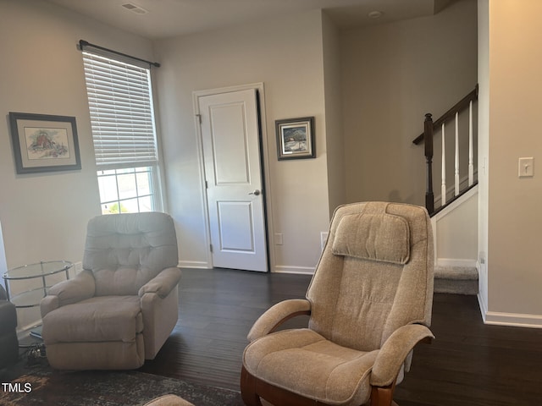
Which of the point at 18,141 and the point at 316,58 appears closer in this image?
the point at 18,141

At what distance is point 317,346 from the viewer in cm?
199

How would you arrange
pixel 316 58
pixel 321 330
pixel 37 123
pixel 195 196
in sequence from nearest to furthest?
1. pixel 321 330
2. pixel 37 123
3. pixel 316 58
4. pixel 195 196

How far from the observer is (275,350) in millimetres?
1811

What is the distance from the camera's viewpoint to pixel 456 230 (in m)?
3.57

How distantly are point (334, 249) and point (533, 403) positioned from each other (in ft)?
4.13

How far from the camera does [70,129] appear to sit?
3.58m

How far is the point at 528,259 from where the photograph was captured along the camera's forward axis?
2.74m

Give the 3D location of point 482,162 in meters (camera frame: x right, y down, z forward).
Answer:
(1.67, -0.32, 3.12)

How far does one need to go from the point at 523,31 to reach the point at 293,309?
2333 millimetres

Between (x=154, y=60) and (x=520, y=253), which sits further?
(x=154, y=60)

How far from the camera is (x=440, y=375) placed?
231 cm

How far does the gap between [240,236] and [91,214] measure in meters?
1.60

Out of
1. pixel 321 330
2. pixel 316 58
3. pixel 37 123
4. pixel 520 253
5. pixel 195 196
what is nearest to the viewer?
pixel 321 330

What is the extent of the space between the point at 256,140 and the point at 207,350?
2.34 meters

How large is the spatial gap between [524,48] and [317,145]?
2001mm

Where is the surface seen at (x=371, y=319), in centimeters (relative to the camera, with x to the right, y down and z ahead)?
(52, 61, 207)

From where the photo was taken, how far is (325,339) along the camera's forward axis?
212 centimetres

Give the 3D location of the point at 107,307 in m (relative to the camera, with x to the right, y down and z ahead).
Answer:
(-1.03, 0.66, 2.51)

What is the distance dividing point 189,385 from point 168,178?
2994 millimetres

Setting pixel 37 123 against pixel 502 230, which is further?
pixel 37 123

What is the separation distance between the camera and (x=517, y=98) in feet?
8.66

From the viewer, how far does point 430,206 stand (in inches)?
144
